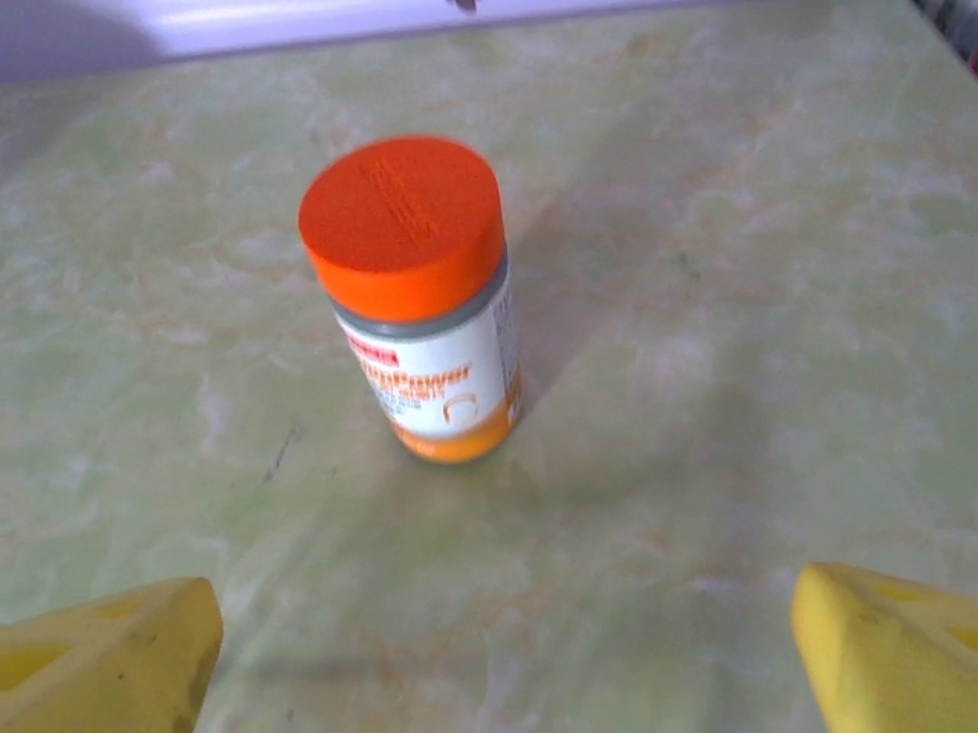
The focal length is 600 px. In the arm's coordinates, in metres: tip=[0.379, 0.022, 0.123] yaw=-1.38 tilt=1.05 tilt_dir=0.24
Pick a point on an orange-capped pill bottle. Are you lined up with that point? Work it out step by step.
Orange-capped pill bottle: pixel (411, 289)
Spot straight below the gripper: (534, 690)
Gap right in the picture ≈ -0.021 m
Gap up in the picture ≈ 0.073 m
Picture right, in the arm's axes = (cos(yaw), sin(yaw)) = (cos(-1.38), sin(-1.38)) = (0.190, -0.982)
Picture up, in the arm's axes = (-sin(yaw), cos(yaw)) = (0.982, 0.190)
Move = gap right * picture right + gap up * picture up = -0.021 * (0.190, -0.982) + 0.073 * (0.982, 0.190) = (0.068, 0.034) m
New position = tip + move = (0.379, 0.022) + (0.068, 0.034) = (0.447, 0.056) m
Length of the move = sqrt(0.068^2 + 0.034^2) = 0.076 m
Lined up (within 0.02 m)? 0.076 >= 0.02, so no
